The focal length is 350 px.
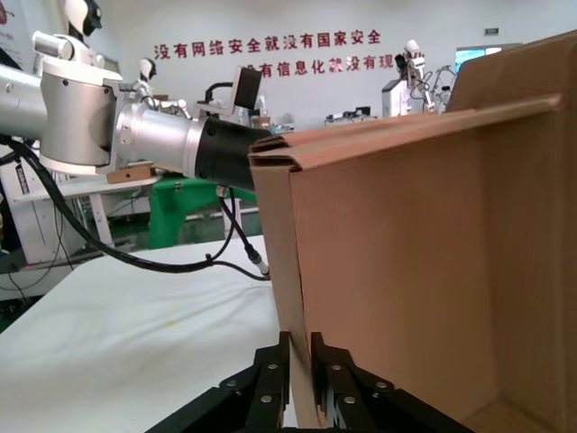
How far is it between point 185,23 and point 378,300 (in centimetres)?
420.2

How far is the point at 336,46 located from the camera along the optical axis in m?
4.08

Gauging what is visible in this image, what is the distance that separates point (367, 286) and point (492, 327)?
11.2 cm

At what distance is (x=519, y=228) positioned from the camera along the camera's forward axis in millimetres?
217

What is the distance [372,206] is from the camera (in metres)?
0.20

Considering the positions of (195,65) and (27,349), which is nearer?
(27,349)

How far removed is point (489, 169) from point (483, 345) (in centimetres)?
12.1

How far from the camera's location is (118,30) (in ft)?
11.65

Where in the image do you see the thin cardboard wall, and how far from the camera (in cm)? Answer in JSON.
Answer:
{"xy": [406, 271], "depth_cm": 21.2}

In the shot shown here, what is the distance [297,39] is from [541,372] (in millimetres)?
4297

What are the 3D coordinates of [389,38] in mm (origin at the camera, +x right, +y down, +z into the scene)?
(1177, -2147, 4182)

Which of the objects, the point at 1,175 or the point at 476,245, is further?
the point at 1,175

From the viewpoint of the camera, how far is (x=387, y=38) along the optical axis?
4180mm

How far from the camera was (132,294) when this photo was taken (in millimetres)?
567

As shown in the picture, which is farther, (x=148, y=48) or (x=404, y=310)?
(x=148, y=48)

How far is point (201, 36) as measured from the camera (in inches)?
146.88

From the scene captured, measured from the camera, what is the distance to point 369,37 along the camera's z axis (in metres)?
4.13

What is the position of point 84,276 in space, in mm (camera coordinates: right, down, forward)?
(-381, 107, 647)
